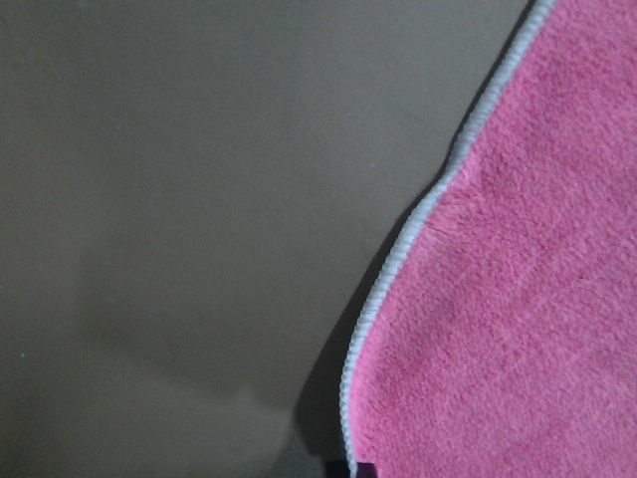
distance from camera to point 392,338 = 17 centimetres
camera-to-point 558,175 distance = 17 centimetres
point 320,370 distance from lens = 17 centimetres
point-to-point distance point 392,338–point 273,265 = 5 centimetres
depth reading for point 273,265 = 17 centimetres
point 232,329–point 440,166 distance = 10 centimetres
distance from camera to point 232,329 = 17 centimetres
